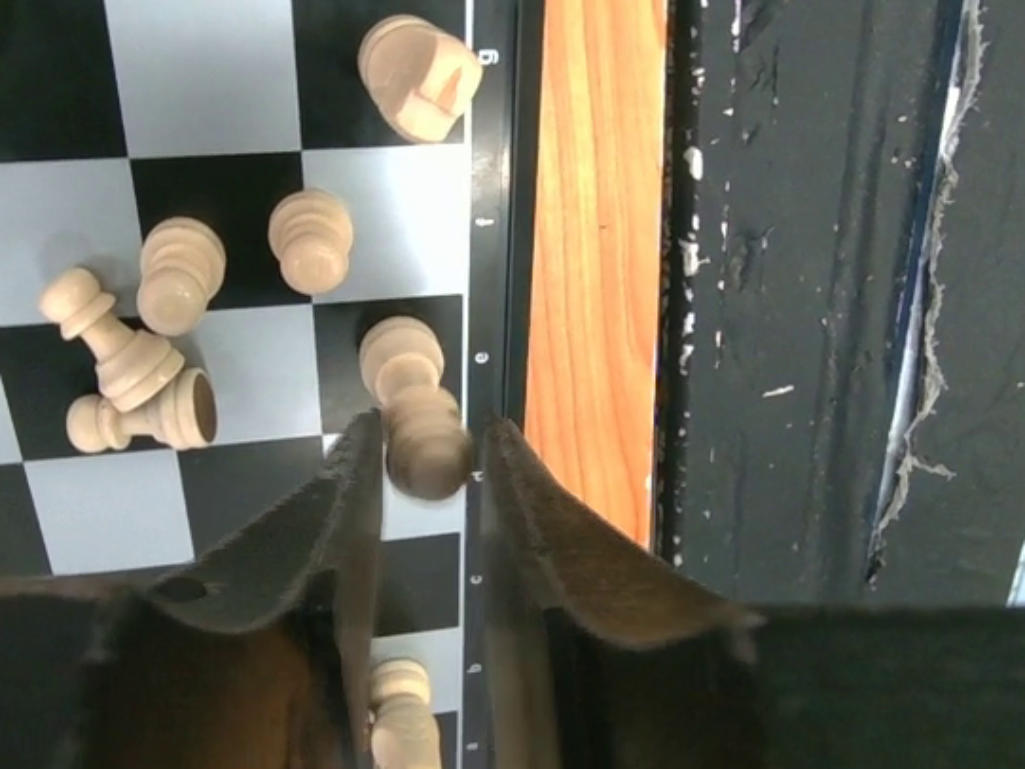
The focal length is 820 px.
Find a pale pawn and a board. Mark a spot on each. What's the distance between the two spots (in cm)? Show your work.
Pale pawn: pixel (139, 360), depth ≈ 15.3 cm
Board: pixel (144, 99), depth ≈ 14.7 cm
Gap in the image plane ≈ 4.7 cm
Depth gap = 15.3 − 14.7 = 0.6 cm
Distance = √(gap in the image plane² + depth gap²) = √(4.7² + 0.6²) = 4.7 cm
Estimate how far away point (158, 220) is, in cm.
15.6
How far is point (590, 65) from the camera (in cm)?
17.5
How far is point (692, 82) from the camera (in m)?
0.18
